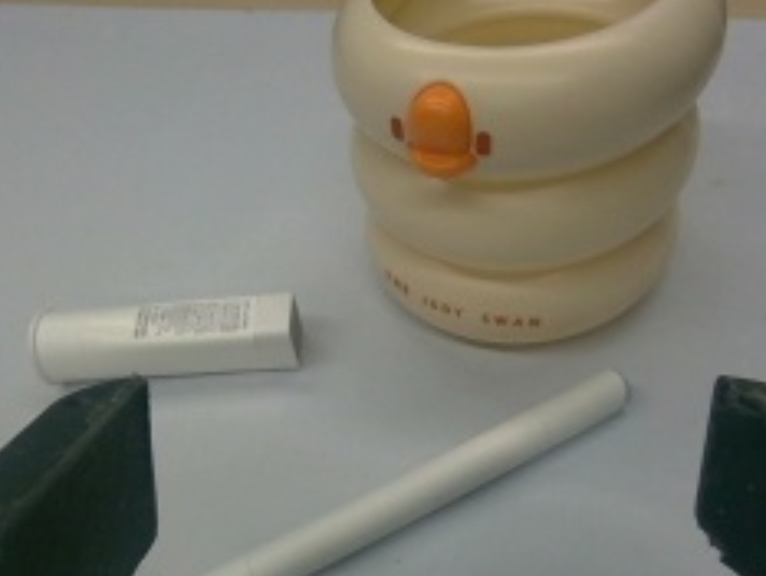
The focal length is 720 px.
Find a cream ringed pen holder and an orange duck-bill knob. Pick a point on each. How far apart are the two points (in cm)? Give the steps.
Cream ringed pen holder: at (527, 153), depth ≈ 16.9 cm
Orange duck-bill knob: at (442, 130), depth ≈ 16.8 cm
Offset in the image plane ≈ 2.1 cm
Depth offset = 16.9 - 16.8 = 0.1 cm
Distance = sqrt(offset in the image plane^2 + depth offset^2) = sqrt(2.1^2 + 0.1^2) = 2.1 cm
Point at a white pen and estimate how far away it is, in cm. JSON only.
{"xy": [399, 505], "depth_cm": 19.3}
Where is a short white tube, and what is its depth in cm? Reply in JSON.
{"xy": [166, 334], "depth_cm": 23.3}
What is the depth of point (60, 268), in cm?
29.6
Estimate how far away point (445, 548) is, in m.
0.194
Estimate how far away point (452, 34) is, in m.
0.227
